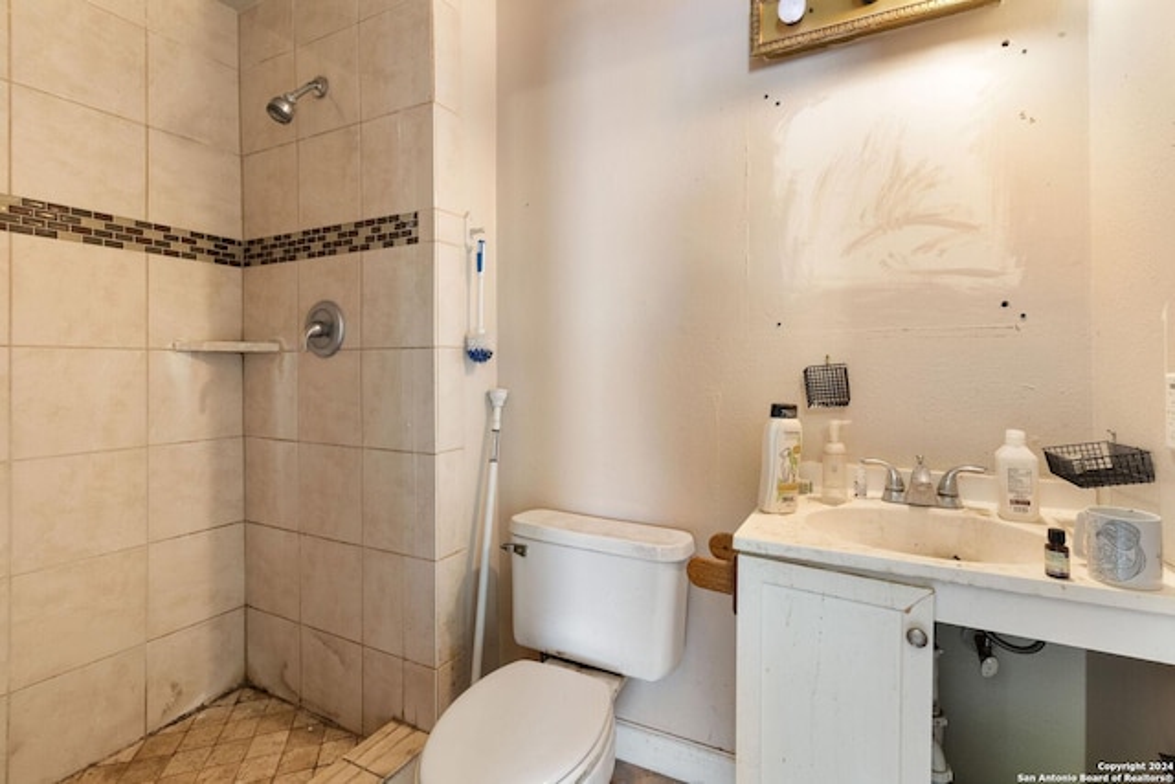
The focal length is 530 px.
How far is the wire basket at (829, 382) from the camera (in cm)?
124.5
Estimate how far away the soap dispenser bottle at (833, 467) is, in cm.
119.4
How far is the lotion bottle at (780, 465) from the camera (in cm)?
114.2
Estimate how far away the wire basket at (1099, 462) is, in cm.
91.8
